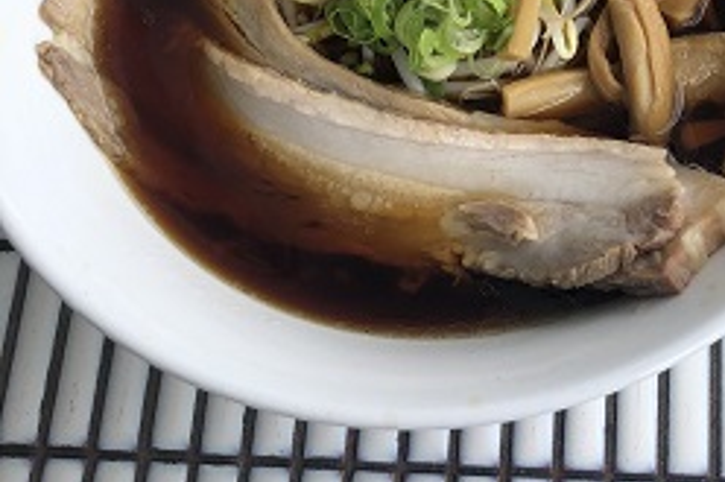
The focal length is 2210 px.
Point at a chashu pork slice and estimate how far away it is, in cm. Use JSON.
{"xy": [393, 150], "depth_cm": 51.1}
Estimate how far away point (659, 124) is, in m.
0.528
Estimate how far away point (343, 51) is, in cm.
54.3
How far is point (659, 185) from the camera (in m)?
0.494
